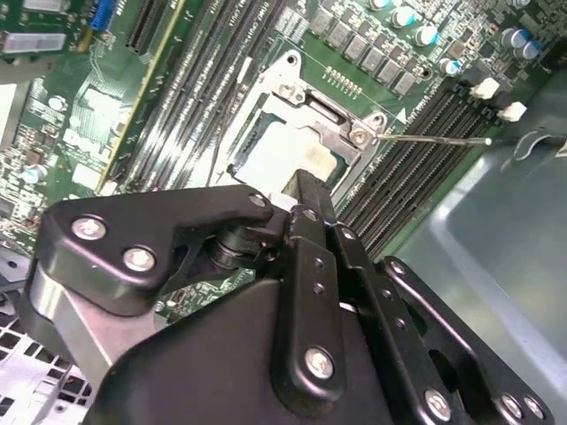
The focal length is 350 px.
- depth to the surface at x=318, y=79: 184 mm.
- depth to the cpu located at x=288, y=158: 195 mm.
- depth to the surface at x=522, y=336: 137 mm.
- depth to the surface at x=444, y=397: 69 mm.
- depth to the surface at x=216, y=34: 172 mm.
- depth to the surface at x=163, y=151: 197 mm.
